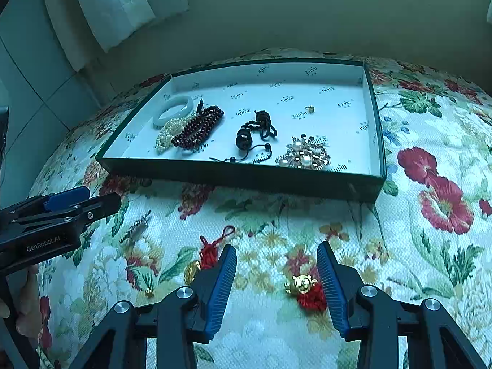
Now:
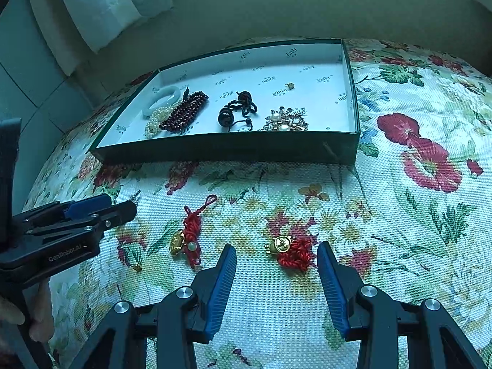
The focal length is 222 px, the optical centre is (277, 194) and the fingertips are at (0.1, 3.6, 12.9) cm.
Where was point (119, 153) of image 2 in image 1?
[128, 165]
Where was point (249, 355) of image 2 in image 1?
out of view
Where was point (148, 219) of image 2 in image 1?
[160, 243]
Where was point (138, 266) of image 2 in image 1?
[149, 292]
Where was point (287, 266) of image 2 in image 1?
[306, 306]
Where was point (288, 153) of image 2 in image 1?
[310, 187]
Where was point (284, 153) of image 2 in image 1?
[305, 187]
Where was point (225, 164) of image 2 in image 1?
[243, 191]
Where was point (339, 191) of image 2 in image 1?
[358, 231]
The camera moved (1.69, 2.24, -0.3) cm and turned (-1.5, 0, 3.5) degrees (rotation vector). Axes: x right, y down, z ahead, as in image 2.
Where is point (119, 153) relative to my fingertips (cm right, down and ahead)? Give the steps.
In image 1: (128, 165)
Lens distortion: too large to triangulate
Estimated depth ≈ 21.3 cm
Right of the camera ≈ -18.8 cm
Down from the camera ≈ -5.0 cm
From the fingertips = (right, down, depth) - fingertips = (-18.8, -5.0, 21.3) - (0.1, 3.6, 12.9) = (-18.9, -8.6, 8.4) cm
If I closed now, would that point be between the fingertips? no
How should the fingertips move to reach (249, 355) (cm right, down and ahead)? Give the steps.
In image 1: out of view, so can't triangulate
Estimated depth ≈ 11.0 cm
Right of the camera ≈ -1.7 cm
Down from the camera ≈ 9.9 cm
From the fingertips = (right, down, depth) - fingertips = (-1.7, 9.9, 11.0) - (0.1, 3.6, 12.9) = (-1.8, 6.3, -1.9) cm
If I closed now, would that point be between the fingertips? no
